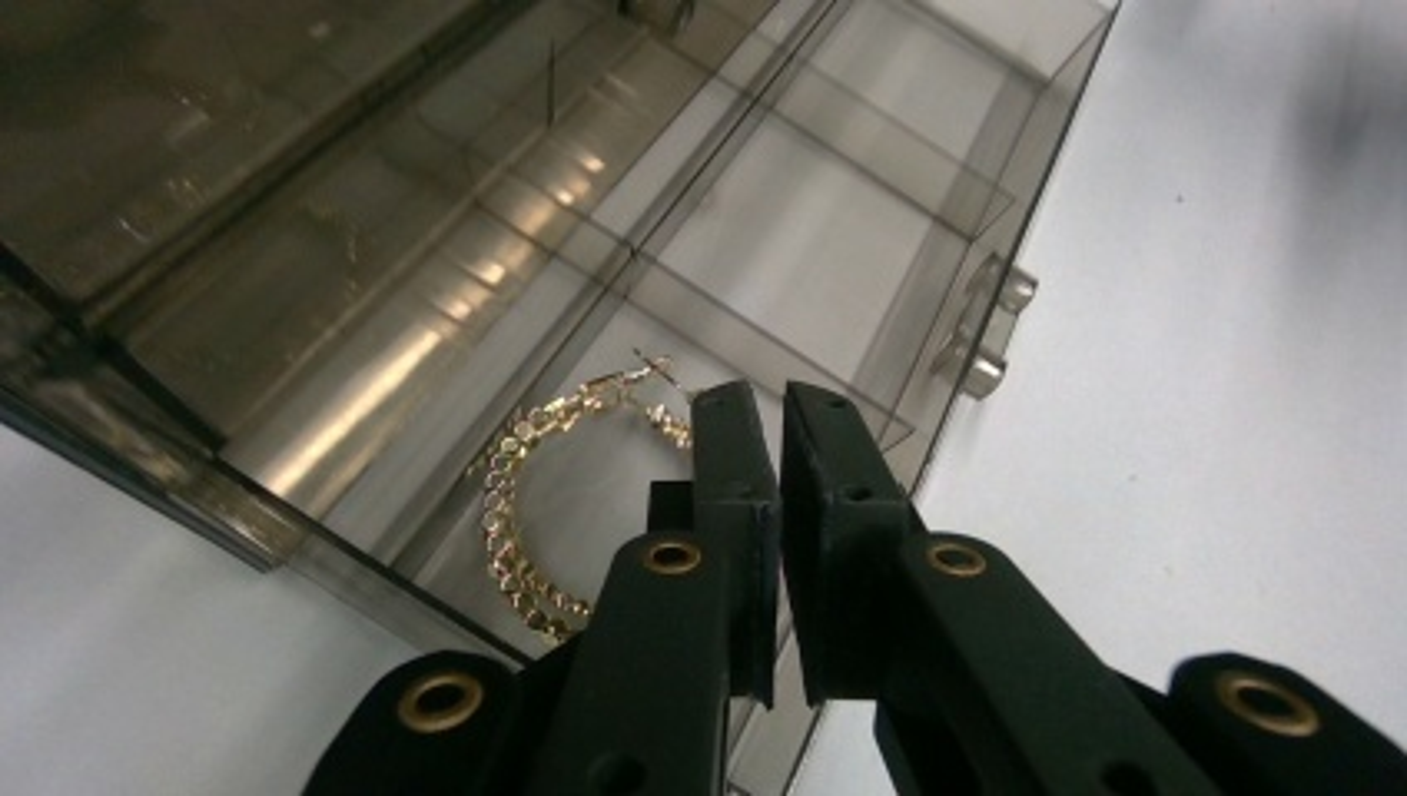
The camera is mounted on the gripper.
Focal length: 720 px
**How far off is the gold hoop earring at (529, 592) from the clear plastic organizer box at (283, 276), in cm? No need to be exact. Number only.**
7

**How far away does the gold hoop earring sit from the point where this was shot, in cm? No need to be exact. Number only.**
13

